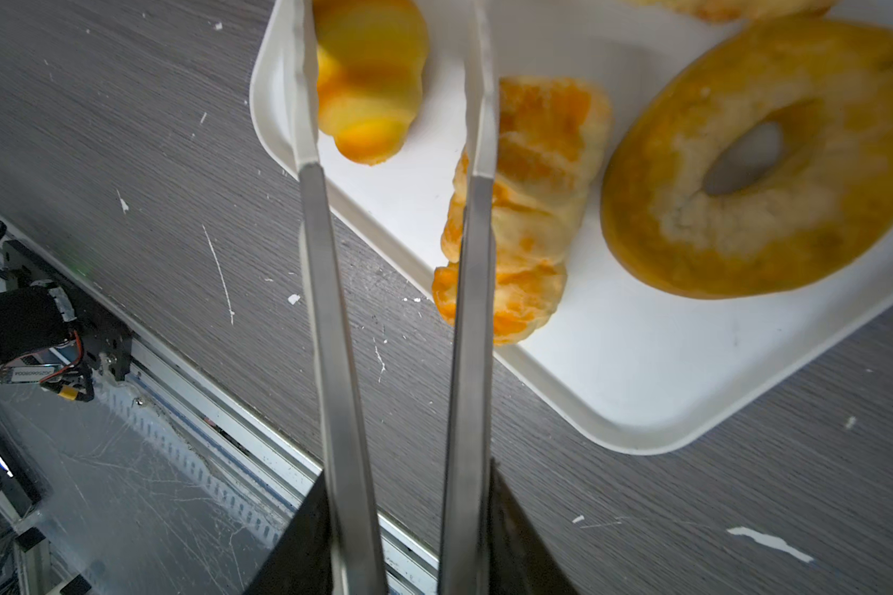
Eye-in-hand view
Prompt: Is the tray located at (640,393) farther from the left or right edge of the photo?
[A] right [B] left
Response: B

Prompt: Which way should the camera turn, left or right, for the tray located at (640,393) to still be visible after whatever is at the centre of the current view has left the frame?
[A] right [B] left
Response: A

